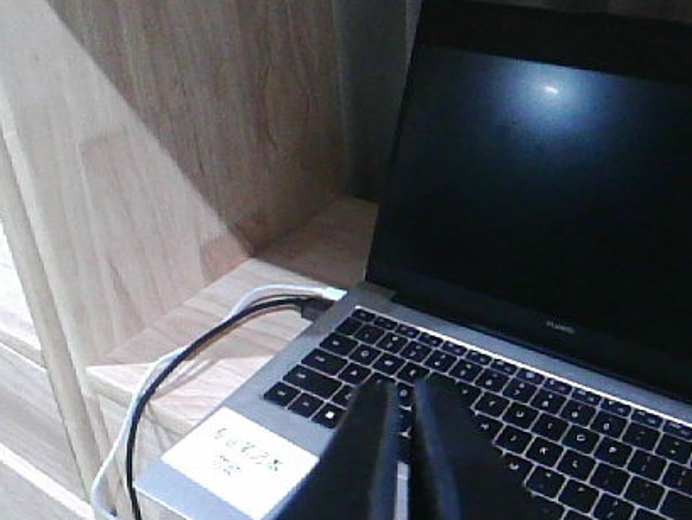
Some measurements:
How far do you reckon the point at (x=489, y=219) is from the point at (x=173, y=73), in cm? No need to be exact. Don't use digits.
Twenty-four centimetres.
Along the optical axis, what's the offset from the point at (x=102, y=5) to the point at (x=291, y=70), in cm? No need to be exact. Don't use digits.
Sixteen centimetres.
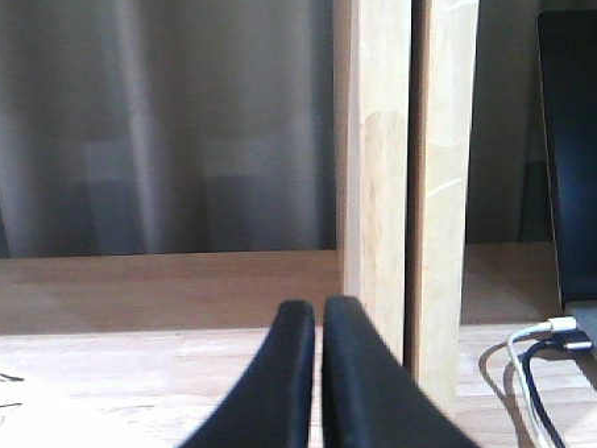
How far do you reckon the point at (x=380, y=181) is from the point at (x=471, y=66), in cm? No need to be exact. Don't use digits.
Five centimetres.
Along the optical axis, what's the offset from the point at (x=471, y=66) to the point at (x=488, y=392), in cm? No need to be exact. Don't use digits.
Seventeen centimetres.
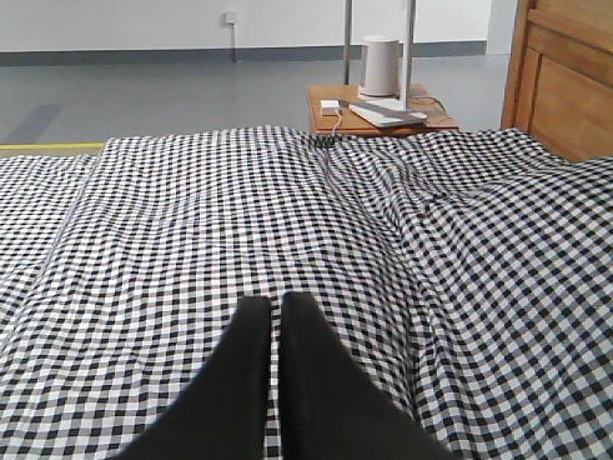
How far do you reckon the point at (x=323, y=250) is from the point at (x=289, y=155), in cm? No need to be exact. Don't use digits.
Thirty-nine centimetres.
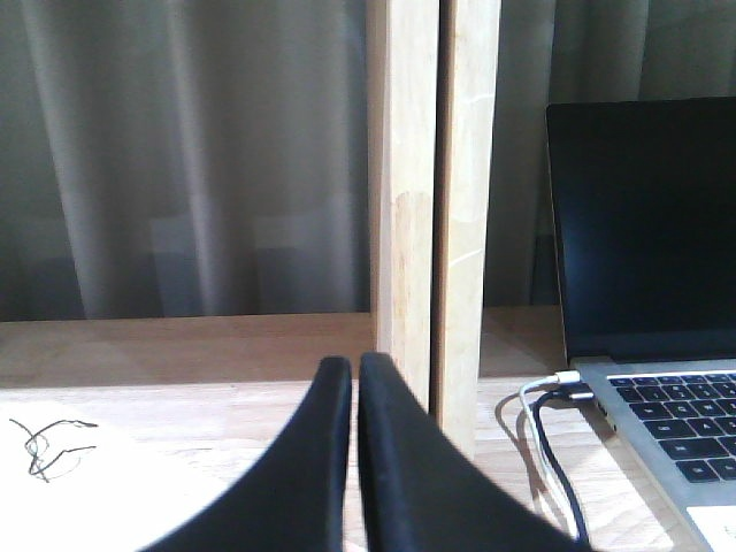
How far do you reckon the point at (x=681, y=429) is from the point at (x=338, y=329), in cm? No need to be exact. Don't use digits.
Twenty-nine centimetres.
